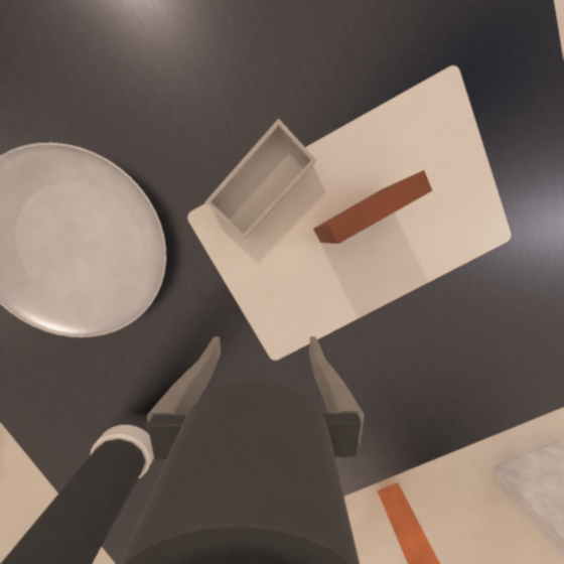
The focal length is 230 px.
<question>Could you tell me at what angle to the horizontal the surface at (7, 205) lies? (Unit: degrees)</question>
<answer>21</answer>
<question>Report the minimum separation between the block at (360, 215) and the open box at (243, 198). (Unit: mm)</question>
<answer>58</answer>
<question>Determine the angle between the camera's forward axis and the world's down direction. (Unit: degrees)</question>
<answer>11</answer>
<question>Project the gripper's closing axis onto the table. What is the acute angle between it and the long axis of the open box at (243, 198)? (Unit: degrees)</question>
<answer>46</answer>
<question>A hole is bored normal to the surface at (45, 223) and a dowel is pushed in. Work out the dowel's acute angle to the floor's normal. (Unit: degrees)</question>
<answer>0</answer>
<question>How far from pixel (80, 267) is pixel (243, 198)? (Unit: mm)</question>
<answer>243</answer>
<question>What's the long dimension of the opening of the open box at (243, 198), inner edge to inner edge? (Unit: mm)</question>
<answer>124</answer>
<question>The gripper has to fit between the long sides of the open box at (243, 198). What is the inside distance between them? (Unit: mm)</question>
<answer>56</answer>
